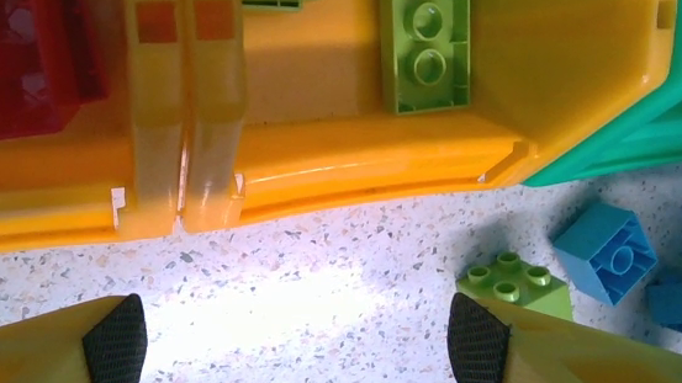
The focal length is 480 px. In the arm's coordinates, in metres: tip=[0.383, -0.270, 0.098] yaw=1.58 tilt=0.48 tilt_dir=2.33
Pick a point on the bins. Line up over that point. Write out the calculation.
Bins: pixel (365, 165)
Going straight down, the gripper lands at: (215, 209)
Error right in the picture ≈ 0.035 m
Error up in the picture ≈ 0.022 m
Picture right, in the arm's axes = (cos(yaw), sin(yaw)) = (cos(1.58), sin(1.58)) = (-0.009, 1.000)
Picture up, in the arm's axes = (-sin(yaw), cos(yaw)) = (-1.000, -0.009)
Move = error right * picture right + error up * picture up = 0.035 * (-0.009, 1.000) + 0.022 * (-1.000, -0.009) = (-0.022, 0.035) m
Goal = tip + move = (0.383, -0.270) + (-0.022, 0.035) = (0.361, -0.235) m
Distance to move = sqrt((-0.022)^2 + 0.035^2) = 0.041 m
Already lined up (within 0.02 m)? 0.041 >= 0.02, so no
